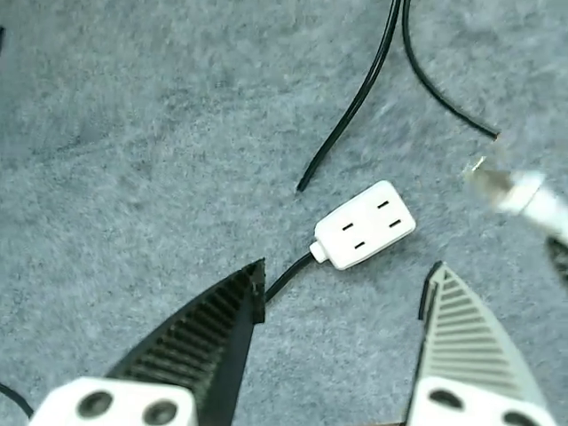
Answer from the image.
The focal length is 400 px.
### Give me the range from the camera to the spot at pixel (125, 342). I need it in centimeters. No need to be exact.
25 cm

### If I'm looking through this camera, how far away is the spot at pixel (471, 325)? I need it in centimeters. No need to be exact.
10 cm

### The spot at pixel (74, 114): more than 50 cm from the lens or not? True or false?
false

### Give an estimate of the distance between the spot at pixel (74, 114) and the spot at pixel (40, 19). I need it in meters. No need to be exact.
0.05 m

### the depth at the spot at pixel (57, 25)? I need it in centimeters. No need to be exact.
22 cm

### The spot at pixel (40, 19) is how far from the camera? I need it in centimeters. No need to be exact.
22 cm

